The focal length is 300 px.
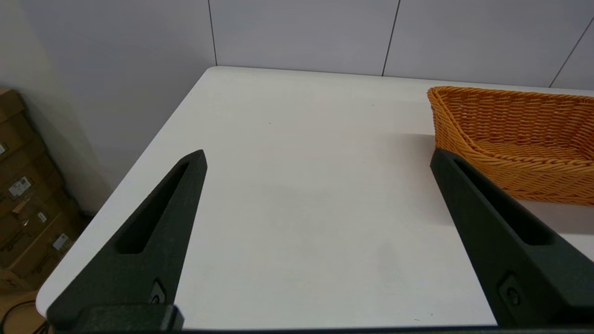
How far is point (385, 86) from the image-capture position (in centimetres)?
69.6

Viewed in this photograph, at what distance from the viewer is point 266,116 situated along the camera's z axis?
0.547 m

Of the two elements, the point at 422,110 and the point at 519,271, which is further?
the point at 422,110

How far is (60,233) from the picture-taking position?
1.057 metres

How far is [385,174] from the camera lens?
1.458ft

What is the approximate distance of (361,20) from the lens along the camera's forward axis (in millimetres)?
653

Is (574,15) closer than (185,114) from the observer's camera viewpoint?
No

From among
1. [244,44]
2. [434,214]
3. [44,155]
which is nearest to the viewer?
[434,214]

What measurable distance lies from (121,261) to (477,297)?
33.5cm

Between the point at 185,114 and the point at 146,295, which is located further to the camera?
the point at 185,114

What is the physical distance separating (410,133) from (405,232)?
0.240 m

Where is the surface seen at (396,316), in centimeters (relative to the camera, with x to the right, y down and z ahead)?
(8.9, 13.6, 27.8)

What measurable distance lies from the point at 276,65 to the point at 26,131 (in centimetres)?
78.6

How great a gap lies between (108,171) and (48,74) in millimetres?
319

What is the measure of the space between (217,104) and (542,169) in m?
0.508

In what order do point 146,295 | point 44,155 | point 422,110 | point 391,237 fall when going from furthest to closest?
1. point 44,155
2. point 422,110
3. point 391,237
4. point 146,295

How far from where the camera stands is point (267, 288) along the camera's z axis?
29.1 cm

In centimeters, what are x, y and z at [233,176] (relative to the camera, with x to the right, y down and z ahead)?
(-9.4, 0.7, 41.5)

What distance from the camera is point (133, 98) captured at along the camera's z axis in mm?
776

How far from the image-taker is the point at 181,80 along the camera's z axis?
29.29 inches

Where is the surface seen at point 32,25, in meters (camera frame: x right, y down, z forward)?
(-0.595, -0.323, 0.659)

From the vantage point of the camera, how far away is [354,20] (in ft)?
2.138

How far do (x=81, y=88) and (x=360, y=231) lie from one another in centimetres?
80.1
